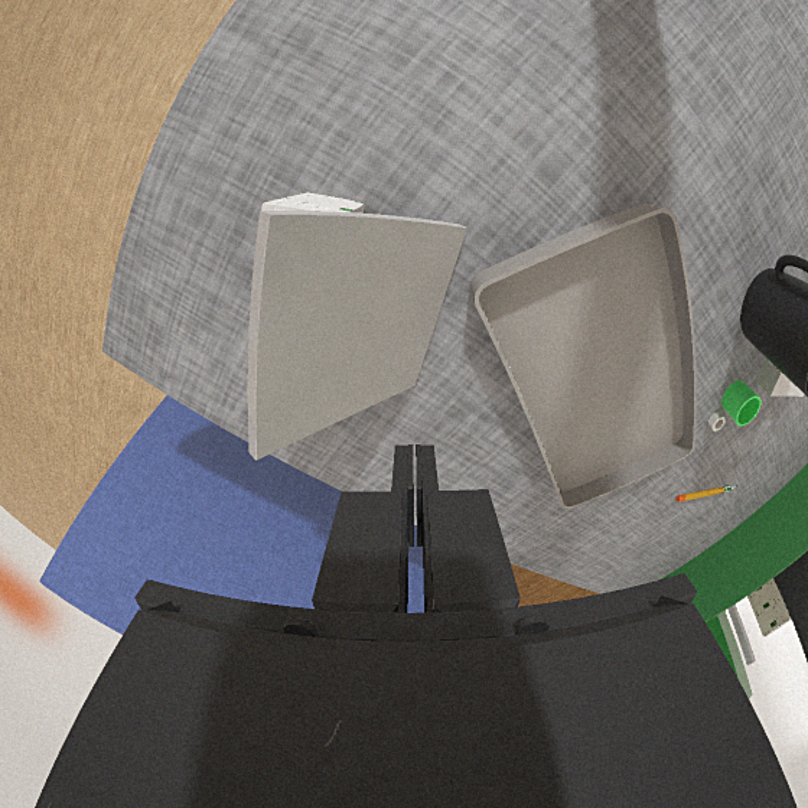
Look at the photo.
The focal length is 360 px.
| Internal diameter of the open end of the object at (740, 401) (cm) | 3.5 cm |
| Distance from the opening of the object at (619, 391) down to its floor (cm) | 2.3 cm |
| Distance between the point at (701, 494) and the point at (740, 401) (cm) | 18.2 cm |
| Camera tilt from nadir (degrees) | 36 deg |
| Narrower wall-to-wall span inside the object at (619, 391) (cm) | 16.0 cm |
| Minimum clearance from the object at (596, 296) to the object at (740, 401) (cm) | 5.6 cm |
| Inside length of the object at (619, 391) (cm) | 26.3 cm |
